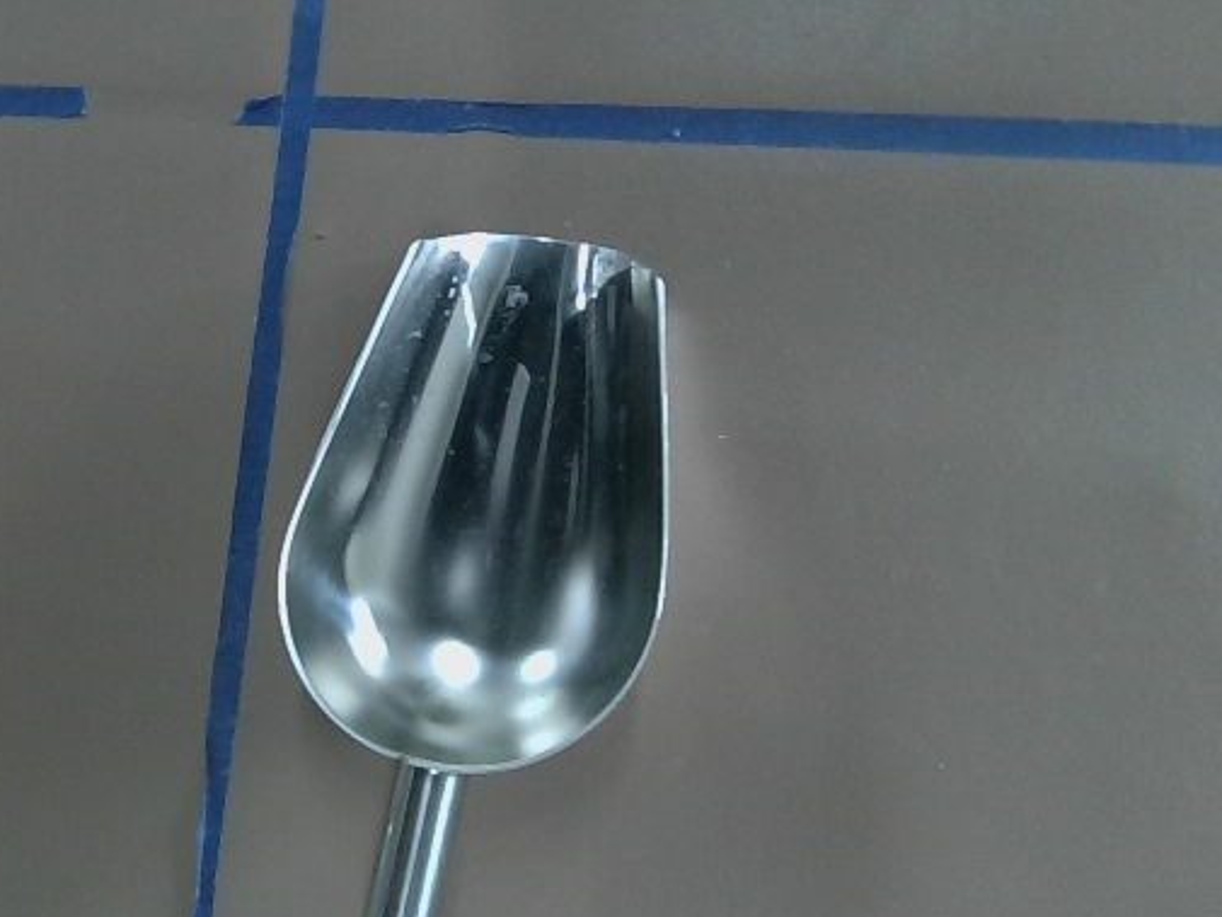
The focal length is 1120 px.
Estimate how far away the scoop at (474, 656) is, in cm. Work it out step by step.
Actual size ≈ 8.9 cm
Endpoints: (291, 656), (642, 656)
Size in pixels = 642 - 291 = 351 px
Distance = focal length × actual size / size in pixels = 1120 × 8.9 / 351 = 28.4 cm
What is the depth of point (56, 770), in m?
0.354
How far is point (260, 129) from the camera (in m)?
0.344
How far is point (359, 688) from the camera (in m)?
0.290
